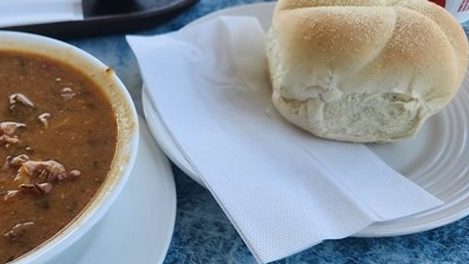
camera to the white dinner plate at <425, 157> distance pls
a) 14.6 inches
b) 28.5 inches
a
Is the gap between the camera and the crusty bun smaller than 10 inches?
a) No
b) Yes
a
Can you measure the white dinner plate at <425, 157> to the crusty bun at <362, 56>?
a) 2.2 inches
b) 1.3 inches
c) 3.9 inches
a
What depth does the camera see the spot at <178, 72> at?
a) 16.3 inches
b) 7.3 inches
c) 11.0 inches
a
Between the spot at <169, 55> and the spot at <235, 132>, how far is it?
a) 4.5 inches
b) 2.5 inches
b
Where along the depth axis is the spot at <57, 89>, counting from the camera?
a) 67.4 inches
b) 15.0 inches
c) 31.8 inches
b
